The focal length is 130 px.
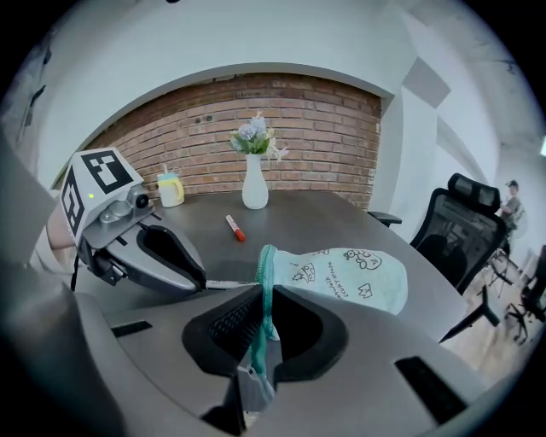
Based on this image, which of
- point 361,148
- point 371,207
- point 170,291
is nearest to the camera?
point 170,291

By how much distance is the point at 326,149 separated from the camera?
26.30 inches

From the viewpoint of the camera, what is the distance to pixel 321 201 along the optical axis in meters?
0.579

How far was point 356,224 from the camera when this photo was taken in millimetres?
376

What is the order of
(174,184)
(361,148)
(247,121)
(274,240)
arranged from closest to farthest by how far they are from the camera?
1. (274,240)
2. (174,184)
3. (247,121)
4. (361,148)

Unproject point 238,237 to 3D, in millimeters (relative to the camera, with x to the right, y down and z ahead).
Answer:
(-80, 38, 318)

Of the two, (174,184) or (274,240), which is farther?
(174,184)

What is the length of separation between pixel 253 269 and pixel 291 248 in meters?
0.098

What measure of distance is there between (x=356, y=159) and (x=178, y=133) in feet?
3.652

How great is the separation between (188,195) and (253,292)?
0.857 meters

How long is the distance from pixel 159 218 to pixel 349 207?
626 millimetres

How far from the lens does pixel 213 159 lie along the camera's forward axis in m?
0.676

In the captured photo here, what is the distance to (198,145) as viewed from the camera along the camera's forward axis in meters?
0.632

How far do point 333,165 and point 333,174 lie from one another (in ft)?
0.192

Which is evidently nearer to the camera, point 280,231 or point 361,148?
point 280,231

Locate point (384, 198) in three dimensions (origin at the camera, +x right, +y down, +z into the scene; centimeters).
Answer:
(74.4, -15.8, 66.9)

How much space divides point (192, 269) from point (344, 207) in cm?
57.6

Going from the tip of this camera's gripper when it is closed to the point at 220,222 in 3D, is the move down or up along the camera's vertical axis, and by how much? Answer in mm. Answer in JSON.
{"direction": "up", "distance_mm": 54}

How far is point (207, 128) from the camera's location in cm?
59.4

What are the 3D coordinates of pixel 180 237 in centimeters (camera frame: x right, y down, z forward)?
(-12.5, 2.1, 15.8)

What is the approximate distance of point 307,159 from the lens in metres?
0.693

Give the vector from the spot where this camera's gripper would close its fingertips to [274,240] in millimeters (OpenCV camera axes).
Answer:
(17, -9, 209)

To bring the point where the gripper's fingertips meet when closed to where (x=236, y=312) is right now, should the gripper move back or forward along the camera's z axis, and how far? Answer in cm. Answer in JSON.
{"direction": "back", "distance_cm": 3.7}

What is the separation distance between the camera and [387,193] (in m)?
0.638

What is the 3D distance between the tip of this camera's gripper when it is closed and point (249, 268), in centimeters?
13.6

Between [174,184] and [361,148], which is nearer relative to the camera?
[174,184]

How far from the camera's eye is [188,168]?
0.688 metres
